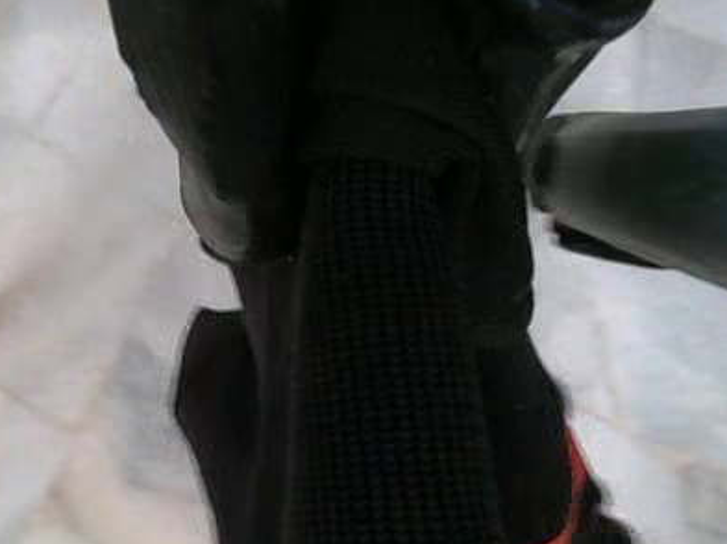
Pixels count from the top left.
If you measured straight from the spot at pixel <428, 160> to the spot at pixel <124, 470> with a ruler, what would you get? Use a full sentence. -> In the real scene, the spot at pixel <428, 160> and the spot at pixel <124, 470> are separated by 84.0 centimetres, point to point.
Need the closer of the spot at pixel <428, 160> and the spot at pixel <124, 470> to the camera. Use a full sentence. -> Of the spot at pixel <124, 470> and the spot at pixel <428, 160>, the one nearer the lens is the spot at pixel <428, 160>.
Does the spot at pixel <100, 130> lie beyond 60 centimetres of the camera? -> Yes
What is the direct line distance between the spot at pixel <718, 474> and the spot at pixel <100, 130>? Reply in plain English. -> Straight-line distance, the spot at pixel <718, 474> to the spot at pixel <100, 130>: 78.5 centimetres.
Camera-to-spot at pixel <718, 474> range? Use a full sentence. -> The spot at pixel <718, 474> has a depth from the camera of 87.5 centimetres.
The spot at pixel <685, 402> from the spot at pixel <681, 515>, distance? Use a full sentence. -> The actual distance between the spot at pixel <685, 402> and the spot at pixel <681, 515> is close to 13.6 centimetres.
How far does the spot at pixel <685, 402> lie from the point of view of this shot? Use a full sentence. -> The z-distance from the camera to the spot at pixel <685, 402> is 86.0 centimetres.
